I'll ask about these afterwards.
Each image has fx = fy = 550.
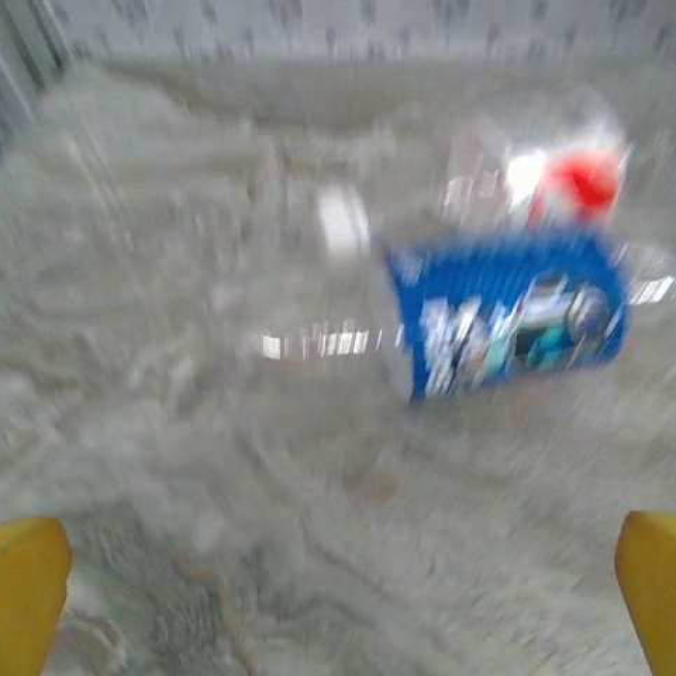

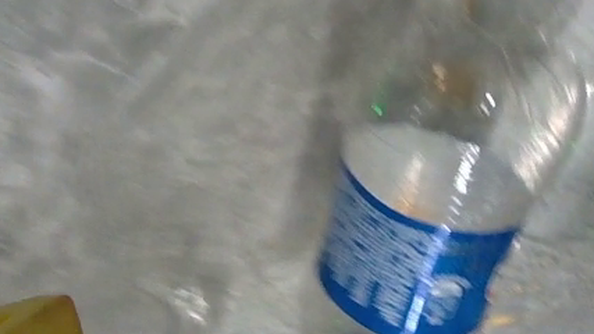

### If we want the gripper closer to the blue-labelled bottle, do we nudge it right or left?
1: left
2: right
2

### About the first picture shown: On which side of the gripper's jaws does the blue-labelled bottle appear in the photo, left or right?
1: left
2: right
2

